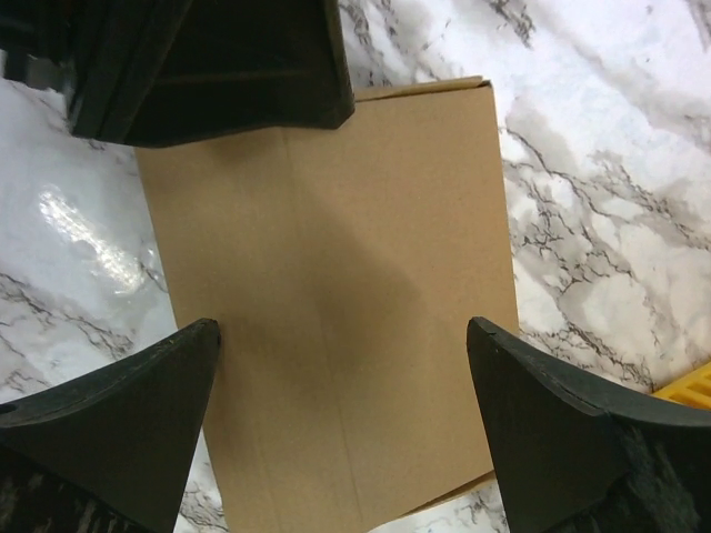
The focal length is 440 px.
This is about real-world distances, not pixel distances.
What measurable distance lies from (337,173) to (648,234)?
21.7 centimetres

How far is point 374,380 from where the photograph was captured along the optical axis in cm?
17.4

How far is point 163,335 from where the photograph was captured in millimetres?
213

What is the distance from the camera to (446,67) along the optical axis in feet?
0.745

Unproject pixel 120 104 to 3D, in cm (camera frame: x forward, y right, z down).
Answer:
(9.0, -4.9, -3.4)

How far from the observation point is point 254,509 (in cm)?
16.6

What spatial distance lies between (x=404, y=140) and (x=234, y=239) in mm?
75

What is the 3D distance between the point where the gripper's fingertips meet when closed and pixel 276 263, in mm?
33

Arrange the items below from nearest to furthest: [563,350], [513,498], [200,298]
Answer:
[513,498]
[200,298]
[563,350]

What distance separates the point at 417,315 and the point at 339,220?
0.166 feet

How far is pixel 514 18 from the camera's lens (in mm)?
232

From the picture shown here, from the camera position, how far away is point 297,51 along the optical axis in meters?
0.112

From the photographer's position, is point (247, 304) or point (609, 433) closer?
point (609, 433)

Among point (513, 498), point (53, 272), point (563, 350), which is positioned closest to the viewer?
point (513, 498)

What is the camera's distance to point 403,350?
6.98 inches

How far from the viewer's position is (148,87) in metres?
0.088

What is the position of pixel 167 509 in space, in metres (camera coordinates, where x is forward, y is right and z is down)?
(0.109, -0.048, 0.061)

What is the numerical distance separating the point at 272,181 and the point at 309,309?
0.048 metres

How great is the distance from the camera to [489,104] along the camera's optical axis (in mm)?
182

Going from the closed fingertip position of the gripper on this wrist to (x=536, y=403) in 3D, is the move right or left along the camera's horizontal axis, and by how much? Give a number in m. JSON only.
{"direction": "right", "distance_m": 0.043}

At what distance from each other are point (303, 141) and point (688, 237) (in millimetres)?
260

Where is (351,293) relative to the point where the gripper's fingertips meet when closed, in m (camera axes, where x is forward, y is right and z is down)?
(0.019, 0.003, -0.010)

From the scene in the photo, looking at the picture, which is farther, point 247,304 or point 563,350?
point 563,350

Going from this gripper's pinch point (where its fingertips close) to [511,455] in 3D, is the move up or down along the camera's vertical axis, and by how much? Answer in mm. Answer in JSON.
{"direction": "down", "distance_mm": 26}

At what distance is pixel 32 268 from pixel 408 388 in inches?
6.96

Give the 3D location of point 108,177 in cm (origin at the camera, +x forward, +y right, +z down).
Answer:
(19.9, -11.5, -4.2)

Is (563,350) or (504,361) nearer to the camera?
(504,361)
